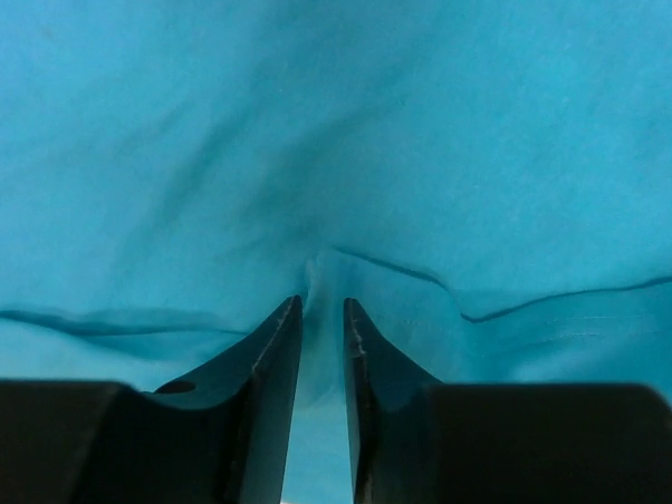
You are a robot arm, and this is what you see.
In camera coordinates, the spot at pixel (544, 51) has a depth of 13.6 centimetres.
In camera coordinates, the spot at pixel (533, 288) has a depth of 17.1 centimetres.
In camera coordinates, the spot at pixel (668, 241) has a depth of 15.8 centimetres.
